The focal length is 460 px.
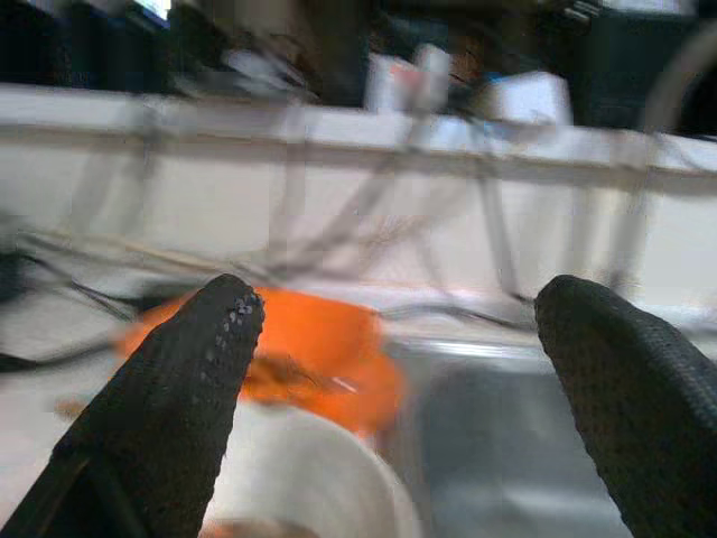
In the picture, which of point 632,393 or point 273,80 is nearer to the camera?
point 632,393

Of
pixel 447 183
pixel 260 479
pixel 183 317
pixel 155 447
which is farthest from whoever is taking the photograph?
pixel 447 183

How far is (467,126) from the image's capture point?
47.1cm

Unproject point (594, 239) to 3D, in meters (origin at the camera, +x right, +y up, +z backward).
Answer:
(0.275, 0.044, -0.533)

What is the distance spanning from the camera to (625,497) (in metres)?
0.070

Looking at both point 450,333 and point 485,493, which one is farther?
point 450,333

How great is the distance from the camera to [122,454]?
2.22 inches

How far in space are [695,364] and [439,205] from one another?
47.3 cm

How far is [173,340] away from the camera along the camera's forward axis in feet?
0.239

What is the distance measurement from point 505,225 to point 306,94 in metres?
0.271

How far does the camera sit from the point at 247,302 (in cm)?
9.1

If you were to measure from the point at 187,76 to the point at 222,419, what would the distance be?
0.470 m

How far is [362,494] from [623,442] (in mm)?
167

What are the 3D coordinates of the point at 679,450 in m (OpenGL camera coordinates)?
(0.042, -0.023, -0.060)

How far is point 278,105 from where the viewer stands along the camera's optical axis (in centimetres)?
47.8

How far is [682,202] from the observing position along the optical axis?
0.518 meters

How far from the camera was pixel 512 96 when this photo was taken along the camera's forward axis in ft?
1.431

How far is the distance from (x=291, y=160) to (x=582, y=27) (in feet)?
1.192

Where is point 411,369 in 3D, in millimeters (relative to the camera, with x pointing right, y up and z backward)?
(48, -92, -443)

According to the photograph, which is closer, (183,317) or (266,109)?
(183,317)

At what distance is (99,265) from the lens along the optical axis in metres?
0.541

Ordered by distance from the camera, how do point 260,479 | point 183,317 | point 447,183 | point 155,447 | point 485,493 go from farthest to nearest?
1. point 447,183
2. point 485,493
3. point 260,479
4. point 183,317
5. point 155,447

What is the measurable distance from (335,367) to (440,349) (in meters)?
0.128
